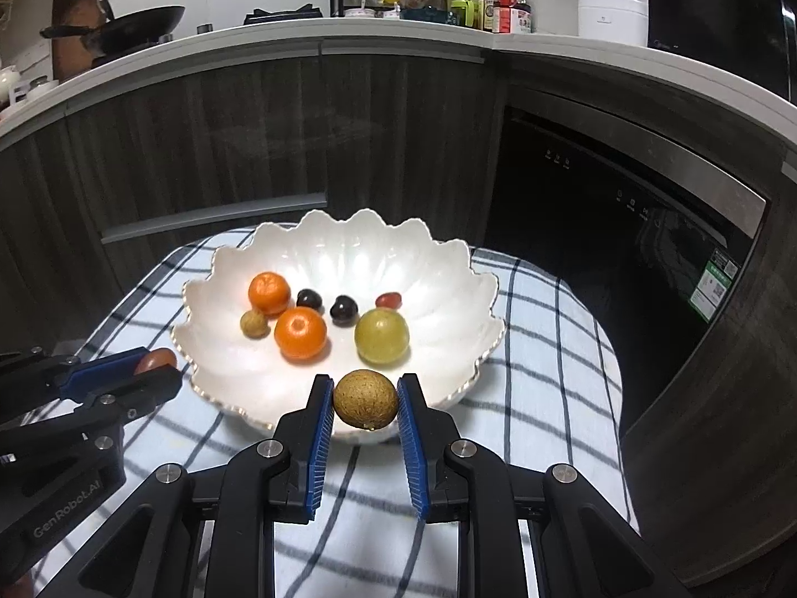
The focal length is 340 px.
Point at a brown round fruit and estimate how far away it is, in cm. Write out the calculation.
Location: (364, 398)
Edges: (359, 427), (372, 370)
Size in the image = √((372 - 359)² + (427 - 370)²) = 58 px
True size ≈ 2.0 cm
Distance = focal length × true size / size in the image = 340 × 2.0 / 58 = 11.7 cm
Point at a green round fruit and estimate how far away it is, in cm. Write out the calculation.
Location: (382, 331)
Edges: (381, 307), (381, 364)
Size in the image = 364 - 307 = 57 px
True size ≈ 4.9 cm
Distance = focal length × true size / size in the image = 340 × 4.9 / 57 = 29.2 cm
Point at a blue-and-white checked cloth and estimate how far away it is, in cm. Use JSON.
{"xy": [364, 566], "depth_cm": 16.8}
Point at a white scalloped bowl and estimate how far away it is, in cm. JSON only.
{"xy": [361, 256], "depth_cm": 39.6}
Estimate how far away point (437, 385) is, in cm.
26.3
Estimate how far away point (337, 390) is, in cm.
11.4
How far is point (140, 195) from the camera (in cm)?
63.9
